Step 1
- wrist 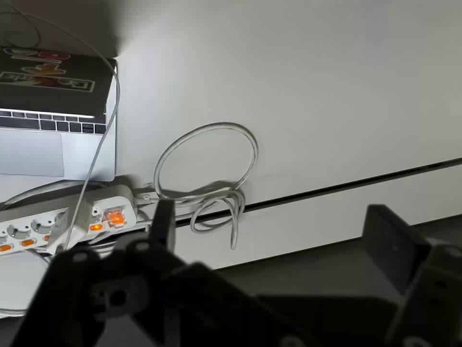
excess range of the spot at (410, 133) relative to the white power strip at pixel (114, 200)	10.9 centimeters
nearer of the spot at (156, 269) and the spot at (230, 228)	the spot at (156, 269)
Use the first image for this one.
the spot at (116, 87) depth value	53.1 centimeters
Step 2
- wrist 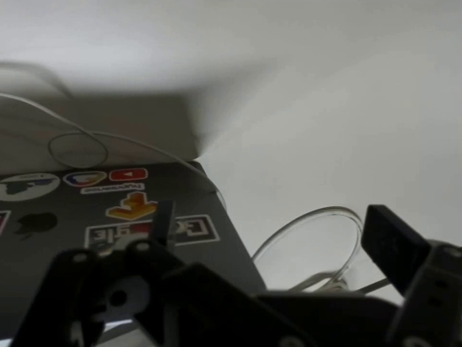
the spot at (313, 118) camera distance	43.2 centimeters
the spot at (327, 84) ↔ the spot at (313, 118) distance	4.2 centimeters
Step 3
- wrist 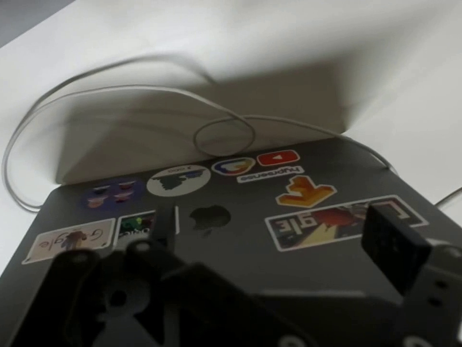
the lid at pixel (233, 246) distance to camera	24.1 centimeters
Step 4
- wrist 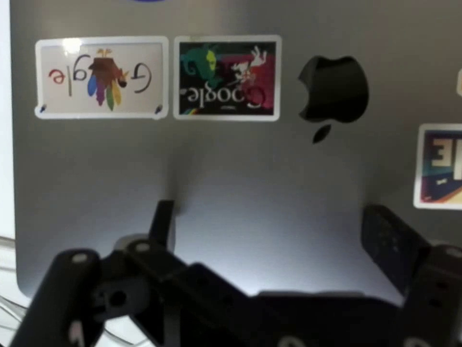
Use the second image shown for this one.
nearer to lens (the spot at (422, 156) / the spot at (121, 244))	the spot at (121, 244)
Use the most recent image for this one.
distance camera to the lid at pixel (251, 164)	16.5 centimeters
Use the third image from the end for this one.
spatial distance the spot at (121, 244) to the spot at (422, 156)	43.8 centimeters
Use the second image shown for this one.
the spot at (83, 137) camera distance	36.0 centimeters
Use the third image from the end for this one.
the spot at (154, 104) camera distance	36.7 centimeters
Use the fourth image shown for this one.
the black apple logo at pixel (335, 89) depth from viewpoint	15.8 centimeters
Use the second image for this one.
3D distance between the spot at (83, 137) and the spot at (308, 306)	32.8 centimeters
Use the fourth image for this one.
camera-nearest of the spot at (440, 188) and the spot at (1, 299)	the spot at (440, 188)
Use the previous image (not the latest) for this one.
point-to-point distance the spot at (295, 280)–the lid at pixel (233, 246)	4.9 centimeters
